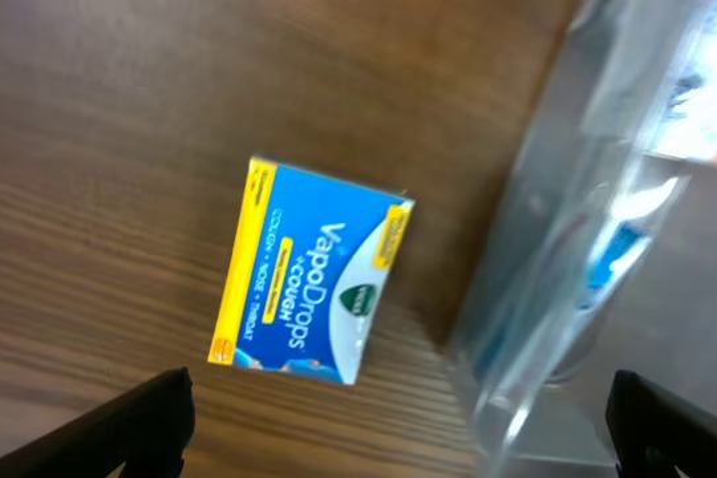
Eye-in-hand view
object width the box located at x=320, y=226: 2.9 inches.
